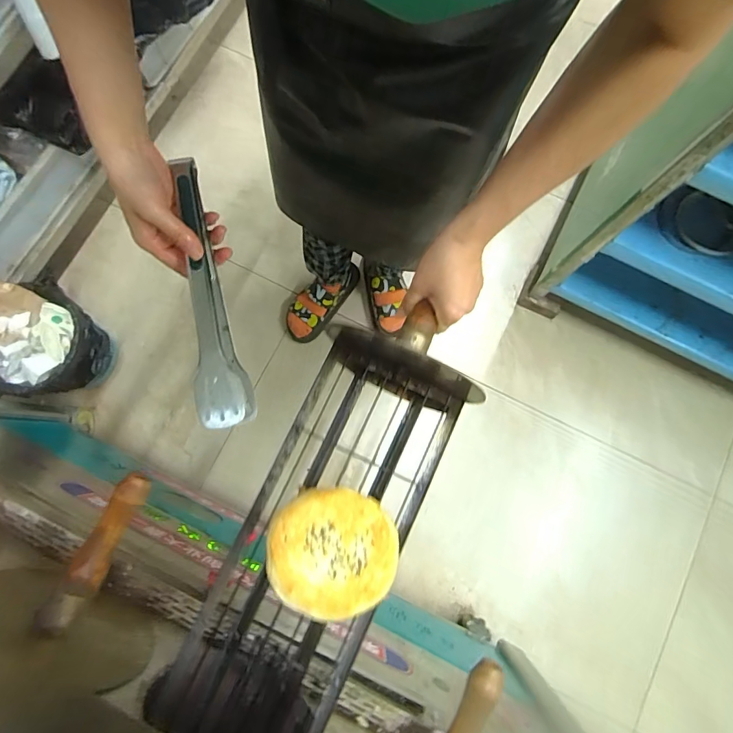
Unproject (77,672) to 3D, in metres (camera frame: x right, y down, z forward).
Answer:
(-0.274, 0.290, 0.416)

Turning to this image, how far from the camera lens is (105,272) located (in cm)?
118.7

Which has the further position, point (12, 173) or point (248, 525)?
point (12, 173)

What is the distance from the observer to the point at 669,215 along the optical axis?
2.830 feet

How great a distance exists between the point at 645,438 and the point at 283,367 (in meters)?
0.97

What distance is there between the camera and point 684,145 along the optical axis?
600 millimetres

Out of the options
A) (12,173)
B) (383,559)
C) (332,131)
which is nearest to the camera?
(383,559)

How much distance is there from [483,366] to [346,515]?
2.922 ft

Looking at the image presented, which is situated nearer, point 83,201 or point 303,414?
point 303,414

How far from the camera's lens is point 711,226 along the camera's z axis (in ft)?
2.70

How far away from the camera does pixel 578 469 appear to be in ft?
3.79

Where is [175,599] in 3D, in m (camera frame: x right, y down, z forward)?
(-0.228, 0.279, 0.525)

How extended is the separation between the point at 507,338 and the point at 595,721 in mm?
918

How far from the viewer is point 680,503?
1.11 meters

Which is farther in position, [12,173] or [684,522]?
[684,522]

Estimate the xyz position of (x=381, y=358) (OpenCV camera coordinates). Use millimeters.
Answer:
(16, -9, 497)

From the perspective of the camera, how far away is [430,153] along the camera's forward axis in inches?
21.69

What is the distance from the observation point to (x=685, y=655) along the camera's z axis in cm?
106.0

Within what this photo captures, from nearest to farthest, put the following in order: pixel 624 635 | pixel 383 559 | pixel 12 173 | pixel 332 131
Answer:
pixel 383 559 < pixel 332 131 < pixel 12 173 < pixel 624 635

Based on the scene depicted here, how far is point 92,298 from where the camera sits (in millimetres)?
1167

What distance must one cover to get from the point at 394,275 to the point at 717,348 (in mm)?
797

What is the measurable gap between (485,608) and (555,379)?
61.2 cm

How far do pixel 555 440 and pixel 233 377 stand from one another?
1.00 metres
